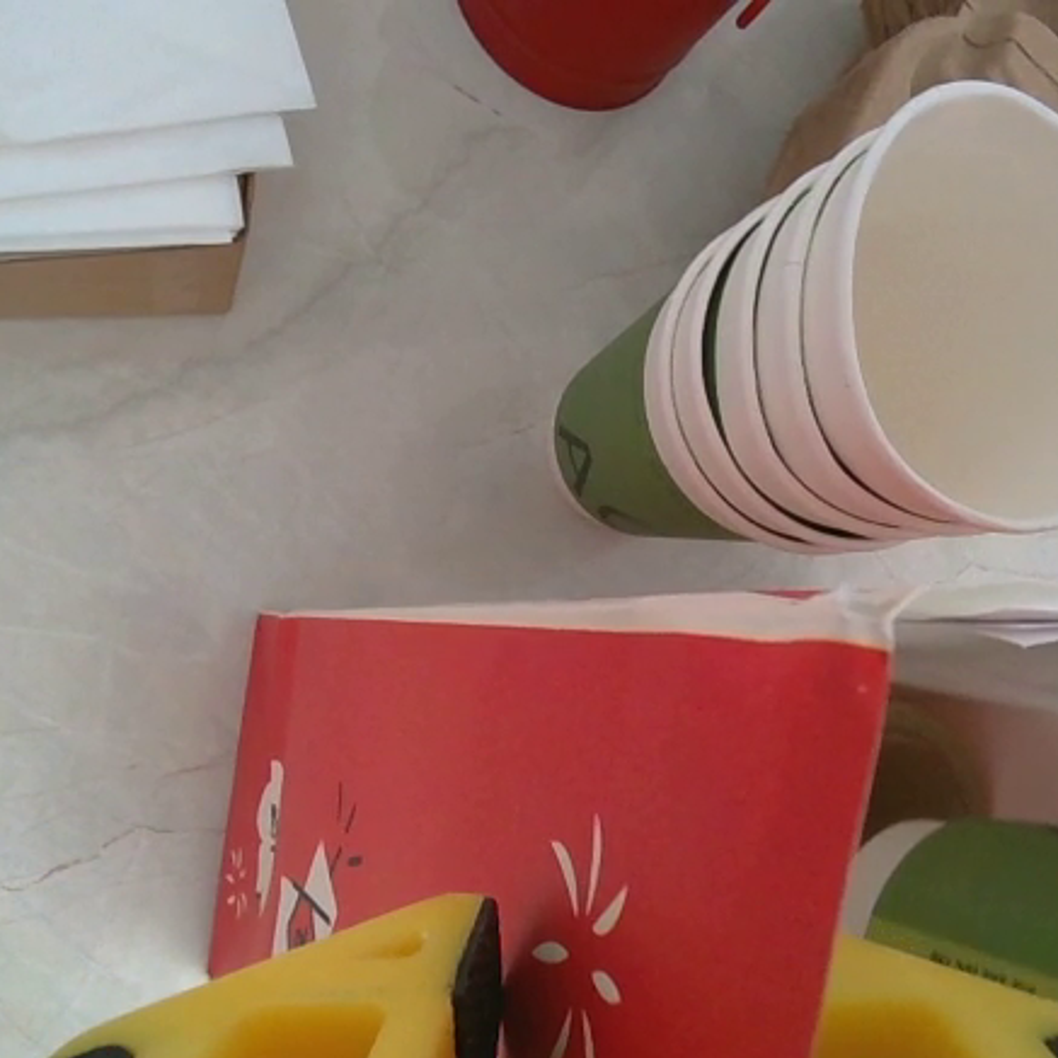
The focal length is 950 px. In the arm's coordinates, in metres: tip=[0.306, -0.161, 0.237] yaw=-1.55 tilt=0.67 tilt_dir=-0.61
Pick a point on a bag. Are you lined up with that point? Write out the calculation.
Bag: pixel (616, 921)
Spot straight below the gripper: (281, 749)
Gap right in the image ≈ -0.006 m (measured parallel to the ground, though from here the point appears right of the landing spot)
Gap up in the image ≈ 0.007 m (measured parallel to the ground, though from here the point appears below the landing spot)
Image right, in the arm's axes = (cos(yaw), sin(yaw)) = (cos(-1.55), sin(-1.55)) = (0.021, -1.000)
Image up, in the arm's axes = (-sin(yaw), cos(yaw)) = (1.000, 0.021)
Move = gap right · image right + gap up · image up = -0.006 · (0.021, -1.000) + 0.007 · (1.000, 0.021) = (0.007, 0.006) m
Target = tip + move = (0.306, -0.161) + (0.007, 0.006) = (0.313, -0.155) m
Length of the move = √(0.007² + 0.006²) = 0.009 m
Lined up (within 0.02 m)? 0.009 < 0.02, so yes
